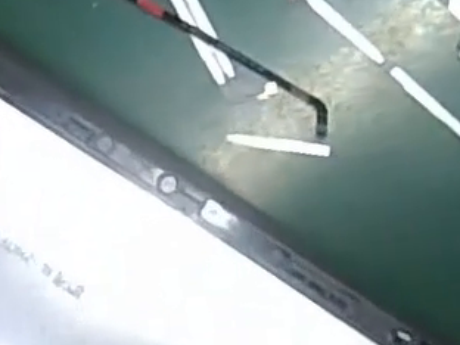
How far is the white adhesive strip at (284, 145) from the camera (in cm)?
27.7
